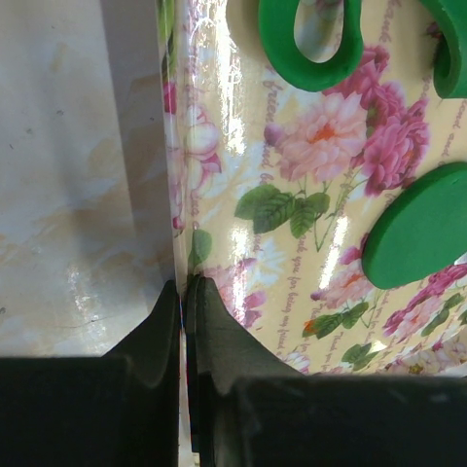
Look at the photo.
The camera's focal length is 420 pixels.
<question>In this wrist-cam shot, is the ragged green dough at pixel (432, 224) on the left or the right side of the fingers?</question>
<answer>Right.</answer>
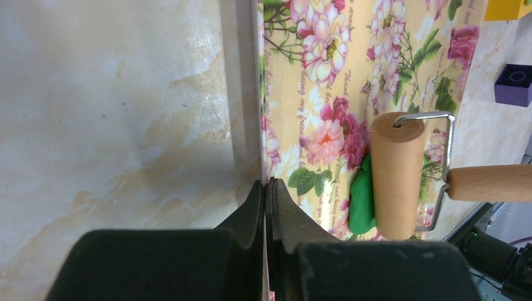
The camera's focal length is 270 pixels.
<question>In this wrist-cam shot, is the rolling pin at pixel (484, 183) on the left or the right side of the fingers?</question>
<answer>Right.</answer>
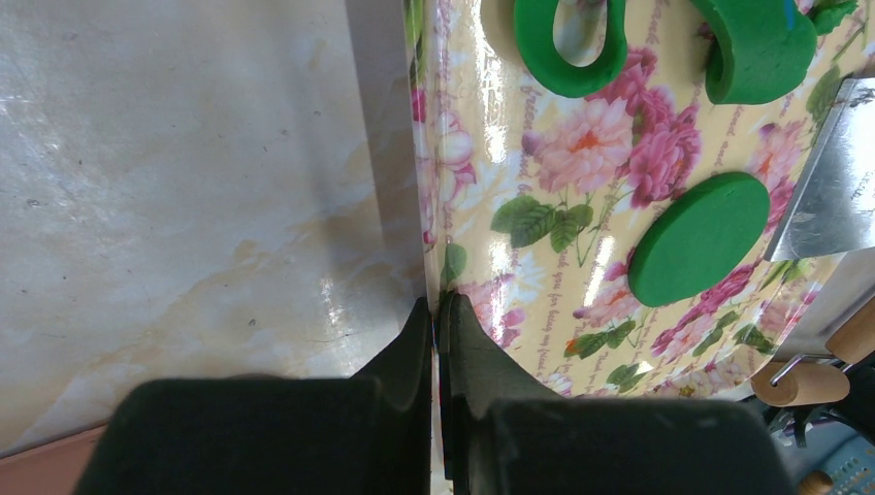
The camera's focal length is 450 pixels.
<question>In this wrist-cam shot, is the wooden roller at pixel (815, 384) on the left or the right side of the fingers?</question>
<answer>Right.</answer>
